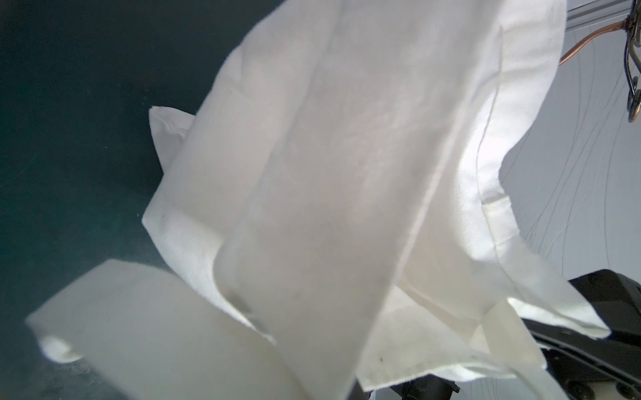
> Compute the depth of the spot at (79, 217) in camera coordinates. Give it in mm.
191 mm
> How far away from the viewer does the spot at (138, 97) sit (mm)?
210 mm
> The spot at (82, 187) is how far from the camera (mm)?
191 mm
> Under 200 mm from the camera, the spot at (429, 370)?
Yes
